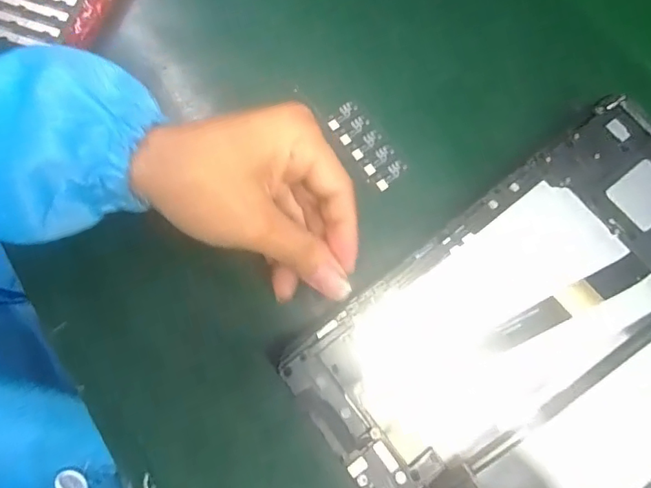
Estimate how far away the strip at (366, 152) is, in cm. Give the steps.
Edges: (333, 111), (395, 182)
Actual span ≈ 5.8 cm
Span in pixels = √((395 - 333)² + (182 - 111)²) = 94 px
Focal length ≈ 500 px
Depth = focal length · actual span / span in pixels = 500 · 5.8 / 94 = 30.9 cm
